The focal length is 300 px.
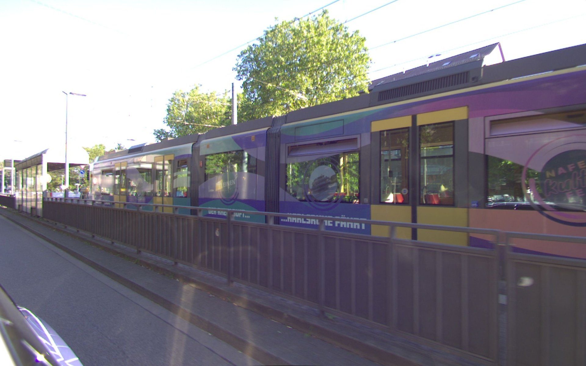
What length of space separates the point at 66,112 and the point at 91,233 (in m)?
5.11

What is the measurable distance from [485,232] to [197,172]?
761 centimetres

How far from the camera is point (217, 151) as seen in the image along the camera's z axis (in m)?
8.58

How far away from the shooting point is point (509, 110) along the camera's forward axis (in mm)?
4025

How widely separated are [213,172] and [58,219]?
230 inches

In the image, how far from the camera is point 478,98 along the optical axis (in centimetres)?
431

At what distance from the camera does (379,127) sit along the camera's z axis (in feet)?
17.4

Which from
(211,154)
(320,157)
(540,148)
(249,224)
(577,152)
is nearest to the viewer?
(577,152)

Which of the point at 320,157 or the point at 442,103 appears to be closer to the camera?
the point at 442,103

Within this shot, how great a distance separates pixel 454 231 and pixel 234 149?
548cm

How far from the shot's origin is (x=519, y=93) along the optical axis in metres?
3.99

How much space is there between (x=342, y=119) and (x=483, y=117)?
91.2 inches

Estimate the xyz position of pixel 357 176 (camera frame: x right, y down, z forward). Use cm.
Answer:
(125, -10, 554)

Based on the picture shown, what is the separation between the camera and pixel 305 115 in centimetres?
672

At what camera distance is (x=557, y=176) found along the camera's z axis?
12.2ft

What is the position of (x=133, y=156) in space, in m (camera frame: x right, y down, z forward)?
(-6.42, -1.01, 12.64)

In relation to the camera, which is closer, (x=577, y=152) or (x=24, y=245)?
(x=577, y=152)

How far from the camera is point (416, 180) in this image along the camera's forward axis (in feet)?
15.9

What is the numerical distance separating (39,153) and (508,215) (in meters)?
17.2

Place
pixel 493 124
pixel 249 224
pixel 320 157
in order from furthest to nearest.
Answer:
pixel 249 224 → pixel 320 157 → pixel 493 124

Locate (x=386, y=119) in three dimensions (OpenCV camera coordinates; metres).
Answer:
(1.68, -1.04, 5.21)

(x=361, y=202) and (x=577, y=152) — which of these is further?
(x=361, y=202)

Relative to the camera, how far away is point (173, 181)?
1022cm
